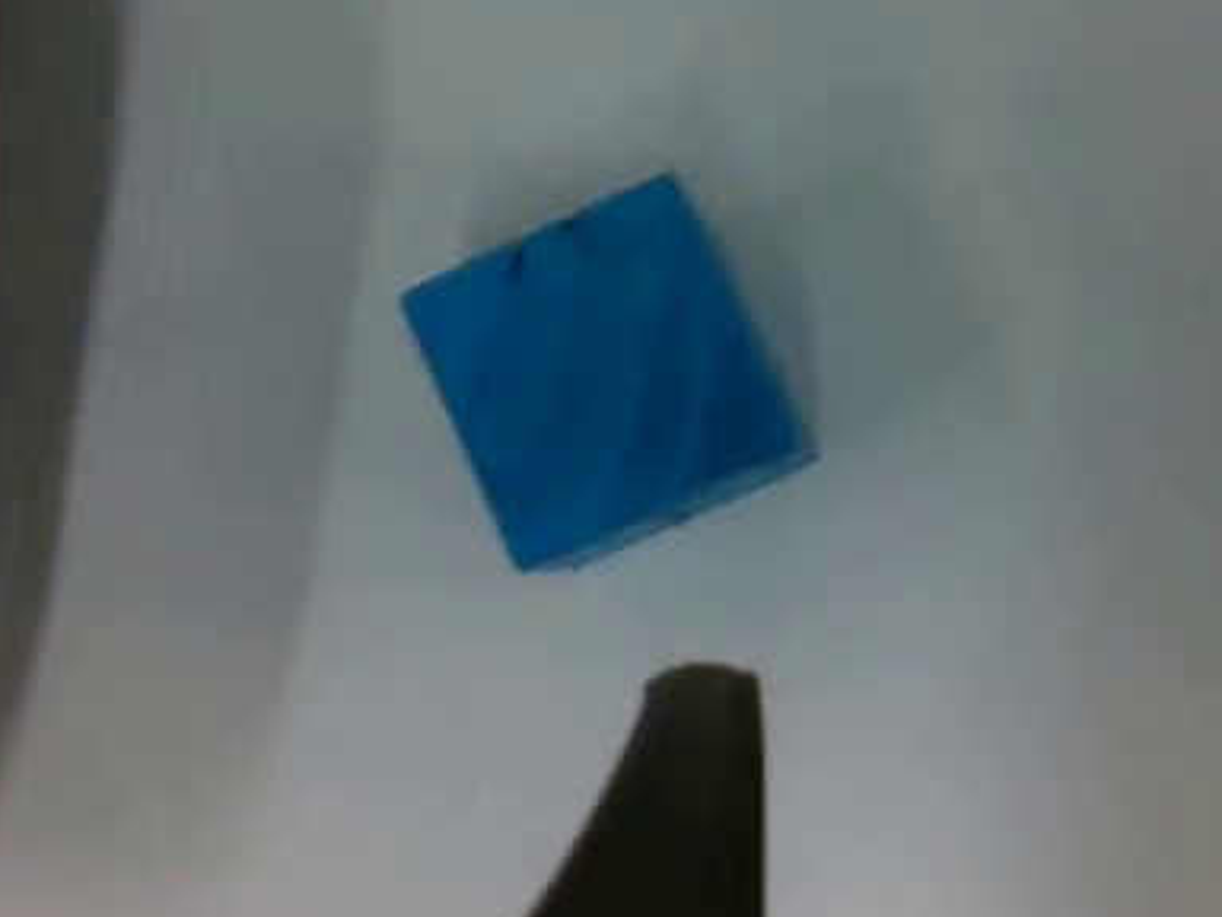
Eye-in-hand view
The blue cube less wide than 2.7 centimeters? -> nope
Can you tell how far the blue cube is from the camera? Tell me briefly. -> Maybe 30.2 centimeters.
